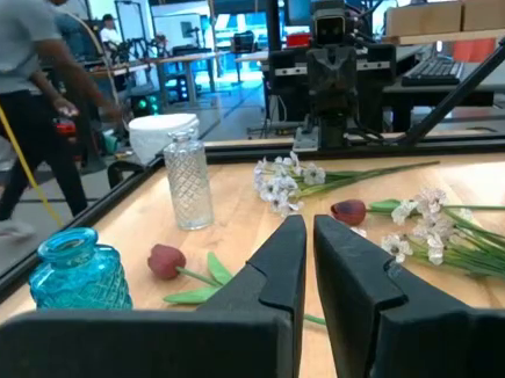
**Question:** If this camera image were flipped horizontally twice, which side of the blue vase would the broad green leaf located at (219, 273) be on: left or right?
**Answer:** right

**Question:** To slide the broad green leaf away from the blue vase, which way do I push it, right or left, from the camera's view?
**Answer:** right

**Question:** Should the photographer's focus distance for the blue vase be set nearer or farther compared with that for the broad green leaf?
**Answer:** nearer

